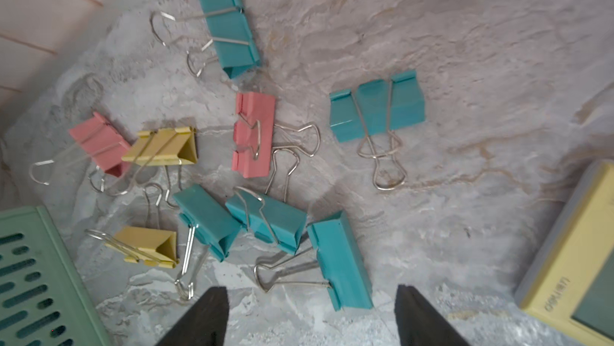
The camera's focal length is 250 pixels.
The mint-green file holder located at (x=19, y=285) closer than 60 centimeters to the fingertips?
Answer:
yep
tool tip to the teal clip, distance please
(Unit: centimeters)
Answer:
5.9
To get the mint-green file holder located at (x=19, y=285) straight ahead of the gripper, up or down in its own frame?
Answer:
down
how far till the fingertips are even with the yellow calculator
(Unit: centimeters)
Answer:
2.1
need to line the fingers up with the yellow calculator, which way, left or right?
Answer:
right
